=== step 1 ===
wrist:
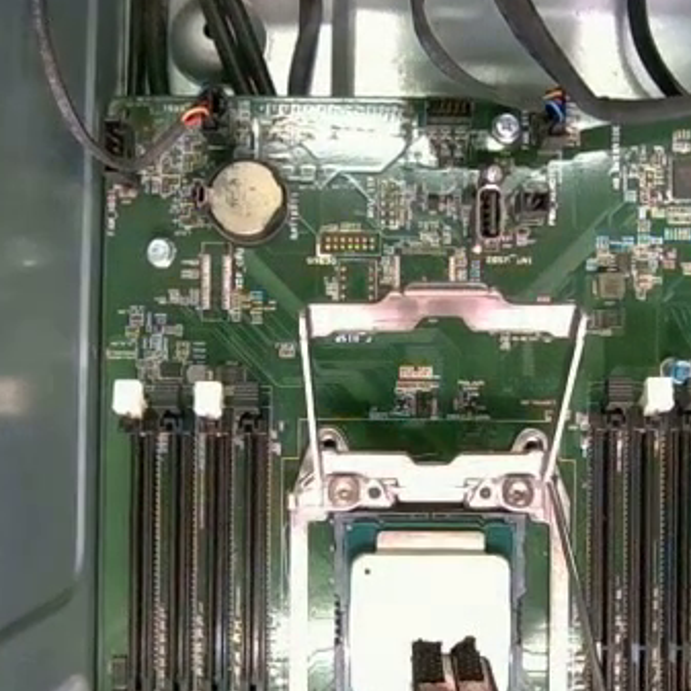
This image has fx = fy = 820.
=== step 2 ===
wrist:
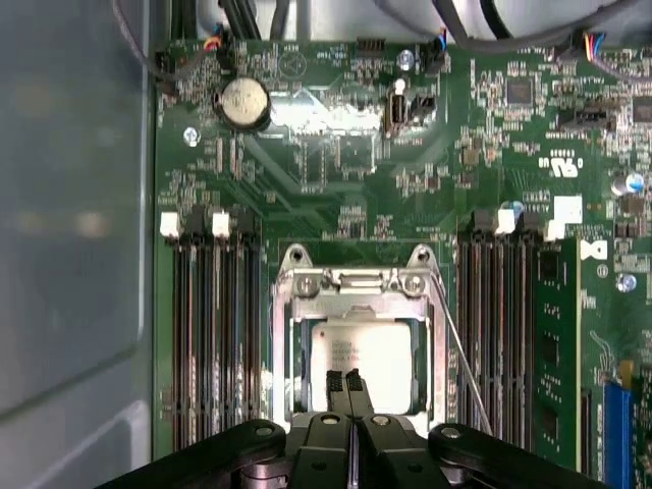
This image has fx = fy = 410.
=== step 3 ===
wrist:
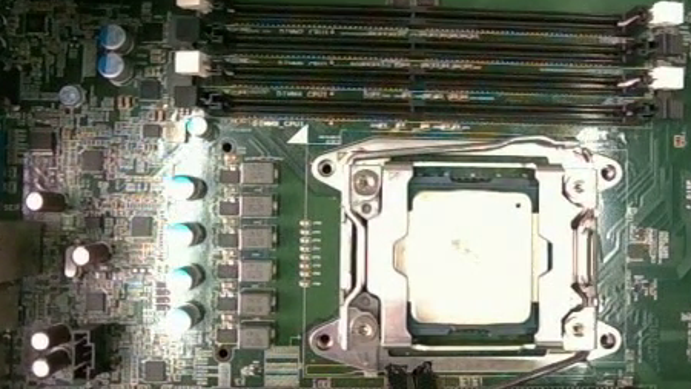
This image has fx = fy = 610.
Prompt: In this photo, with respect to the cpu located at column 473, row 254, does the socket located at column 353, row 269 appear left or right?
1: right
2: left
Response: 2

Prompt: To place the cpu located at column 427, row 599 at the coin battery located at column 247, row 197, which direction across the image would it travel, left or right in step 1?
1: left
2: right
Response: 1

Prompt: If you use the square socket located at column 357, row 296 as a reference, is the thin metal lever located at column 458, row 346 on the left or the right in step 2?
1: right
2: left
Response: 1

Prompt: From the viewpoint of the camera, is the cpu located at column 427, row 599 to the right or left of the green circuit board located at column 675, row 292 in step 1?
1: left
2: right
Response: 1

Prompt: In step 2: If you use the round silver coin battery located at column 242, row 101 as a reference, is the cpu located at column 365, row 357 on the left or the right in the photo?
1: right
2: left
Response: 1

